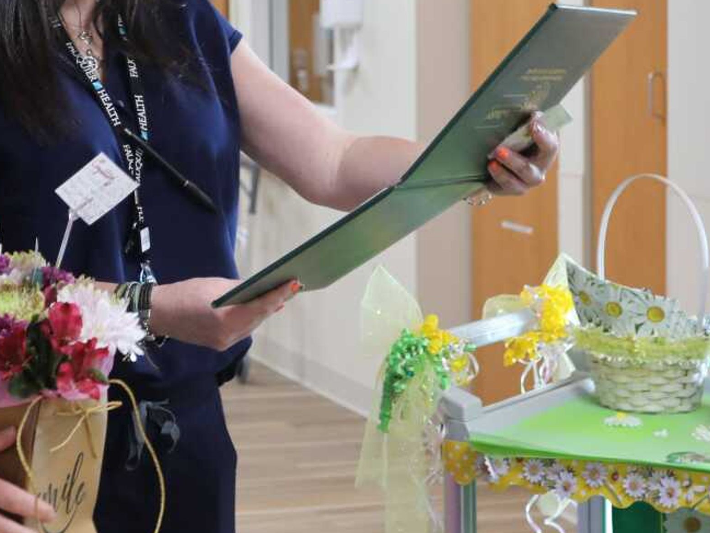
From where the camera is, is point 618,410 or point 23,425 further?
point 618,410

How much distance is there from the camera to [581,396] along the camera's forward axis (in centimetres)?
251

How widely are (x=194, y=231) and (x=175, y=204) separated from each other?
40 millimetres

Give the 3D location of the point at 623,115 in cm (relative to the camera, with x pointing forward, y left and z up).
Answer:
(501, -73, 41)

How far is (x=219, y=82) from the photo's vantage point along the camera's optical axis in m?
2.22

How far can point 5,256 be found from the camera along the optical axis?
162 centimetres

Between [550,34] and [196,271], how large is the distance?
1.75ft

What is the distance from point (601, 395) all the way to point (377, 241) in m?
0.61

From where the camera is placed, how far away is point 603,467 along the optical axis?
2.20m

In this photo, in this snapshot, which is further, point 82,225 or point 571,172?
point 571,172

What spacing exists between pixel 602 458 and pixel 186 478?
1.60 ft

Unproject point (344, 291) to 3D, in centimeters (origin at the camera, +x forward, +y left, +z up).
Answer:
(677, 4, -9)

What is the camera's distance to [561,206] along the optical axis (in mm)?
5373

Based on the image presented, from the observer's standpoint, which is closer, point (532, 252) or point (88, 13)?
point (88, 13)

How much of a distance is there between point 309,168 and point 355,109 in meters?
4.32

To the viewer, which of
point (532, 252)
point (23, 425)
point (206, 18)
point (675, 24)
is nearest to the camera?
point (23, 425)

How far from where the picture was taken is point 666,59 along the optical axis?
4756mm

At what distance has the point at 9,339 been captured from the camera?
152 cm

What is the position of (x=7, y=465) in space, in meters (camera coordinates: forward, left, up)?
(1.61, 0.30, -0.17)

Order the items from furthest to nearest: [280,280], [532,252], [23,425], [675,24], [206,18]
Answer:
[532,252] > [675,24] > [206,18] > [280,280] > [23,425]

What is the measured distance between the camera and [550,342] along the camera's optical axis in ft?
8.27

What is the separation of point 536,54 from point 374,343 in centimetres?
69

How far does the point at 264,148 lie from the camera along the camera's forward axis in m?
2.31
